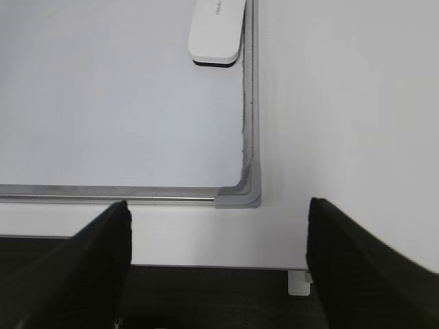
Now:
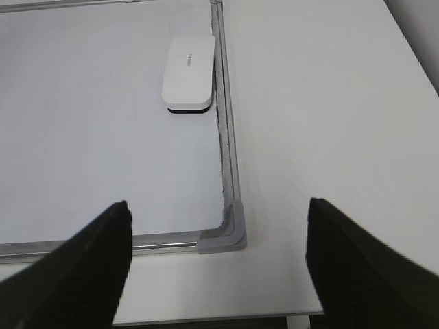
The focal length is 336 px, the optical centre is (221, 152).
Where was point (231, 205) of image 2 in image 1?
[249, 165]
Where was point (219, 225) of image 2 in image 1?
[237, 184]
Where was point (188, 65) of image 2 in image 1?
[217, 13]
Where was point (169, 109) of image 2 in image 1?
[194, 61]
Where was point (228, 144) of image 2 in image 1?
[251, 103]
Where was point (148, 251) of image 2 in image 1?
[168, 202]
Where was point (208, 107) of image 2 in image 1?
[234, 61]
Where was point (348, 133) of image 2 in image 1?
[376, 99]
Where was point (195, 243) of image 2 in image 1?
[213, 199]
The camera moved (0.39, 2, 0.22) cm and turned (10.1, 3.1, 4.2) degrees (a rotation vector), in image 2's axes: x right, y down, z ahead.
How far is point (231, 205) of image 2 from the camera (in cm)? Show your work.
Match in image 1: (249, 165)
Lens distortion: small
Corrected for the turn = (249, 165) rotated by (-10.1, -3.1, -4.2) degrees = (234, 224)
Parallax in y = 224 − 205 = 19 px
Pixels from centre = 224 − 152 = 72 px
Depth = (focal length × move down − pixels from centre × move ahead) ÷ parallax = (336 × 2 − 72 × 0.22) ÷ 19 = (672 − 15.84) ÷ 19 = 656.16 ÷ 19 = 34.5 cm
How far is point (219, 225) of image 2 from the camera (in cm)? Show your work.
Match in image 1: (237, 184)
Lens distortion: small
Corrected for the turn = (237, 184) rotated by (-10.1, -3.1, -4.2) degrees = (224, 245)
Parallax in y = 245 − 225 = 20 px
Pixels from centre = 245 − 152 = 93 px
Depth = (focal length × move down − pixels from centre × move ahead) ÷ parallax = (336 × 2 − 93 × 0.22) ÷ 20 = (672 − 20.46) ÷ 20 = 651.54 ÷ 20 = 32.6 cm
